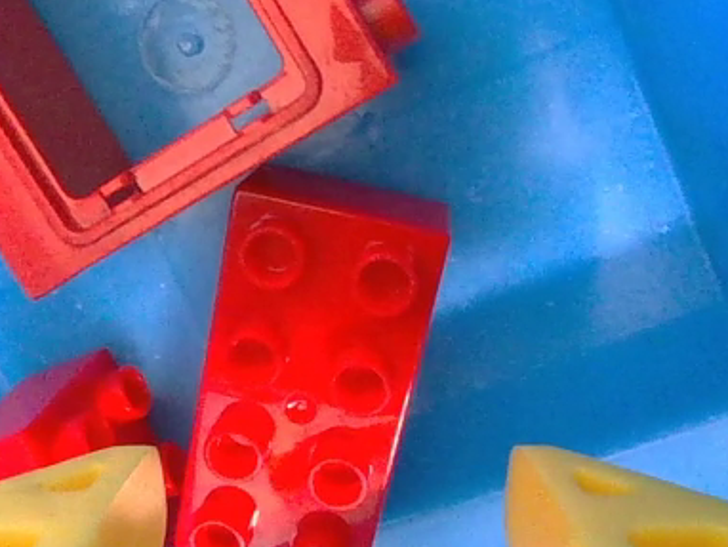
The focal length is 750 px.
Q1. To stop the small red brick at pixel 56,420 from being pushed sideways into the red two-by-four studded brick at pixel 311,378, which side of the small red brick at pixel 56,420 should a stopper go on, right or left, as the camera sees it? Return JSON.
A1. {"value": "right"}

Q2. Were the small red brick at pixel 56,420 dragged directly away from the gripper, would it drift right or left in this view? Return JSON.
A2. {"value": "left"}

